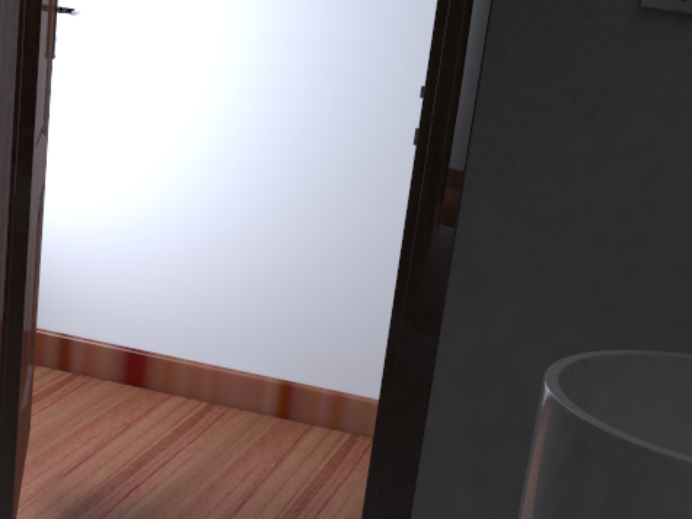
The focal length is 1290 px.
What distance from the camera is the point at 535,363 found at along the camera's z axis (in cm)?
186

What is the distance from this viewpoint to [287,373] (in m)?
3.67

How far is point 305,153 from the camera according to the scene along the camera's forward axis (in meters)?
3.55

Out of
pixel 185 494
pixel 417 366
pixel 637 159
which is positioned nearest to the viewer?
pixel 637 159

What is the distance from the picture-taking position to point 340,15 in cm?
346

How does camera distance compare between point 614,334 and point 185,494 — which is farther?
point 185,494

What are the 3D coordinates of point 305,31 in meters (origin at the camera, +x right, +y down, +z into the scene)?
(-0.11, -0.60, 3.49)

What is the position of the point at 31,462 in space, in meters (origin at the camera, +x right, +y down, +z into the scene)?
(-0.77, 0.50, 3.13)

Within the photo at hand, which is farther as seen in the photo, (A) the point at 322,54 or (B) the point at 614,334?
(A) the point at 322,54

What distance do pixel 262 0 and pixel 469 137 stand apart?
5.91 feet

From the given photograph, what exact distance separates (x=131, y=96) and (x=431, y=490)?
2.03 meters

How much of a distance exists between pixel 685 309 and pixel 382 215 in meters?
1.78

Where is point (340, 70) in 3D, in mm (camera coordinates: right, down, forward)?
(-15, -497, 3486)

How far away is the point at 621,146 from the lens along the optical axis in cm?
178

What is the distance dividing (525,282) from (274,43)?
1837mm

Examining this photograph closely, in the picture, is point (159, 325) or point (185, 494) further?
point (159, 325)

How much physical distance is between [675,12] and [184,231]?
7.11ft

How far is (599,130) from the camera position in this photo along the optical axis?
5.84 ft

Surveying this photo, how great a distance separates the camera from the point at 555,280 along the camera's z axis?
1.83 metres

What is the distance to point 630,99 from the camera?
1.76 metres

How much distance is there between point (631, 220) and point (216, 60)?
1.99 metres

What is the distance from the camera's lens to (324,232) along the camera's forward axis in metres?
3.57

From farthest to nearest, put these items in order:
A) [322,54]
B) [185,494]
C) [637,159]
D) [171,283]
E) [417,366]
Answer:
1. [171,283]
2. [322,54]
3. [185,494]
4. [417,366]
5. [637,159]
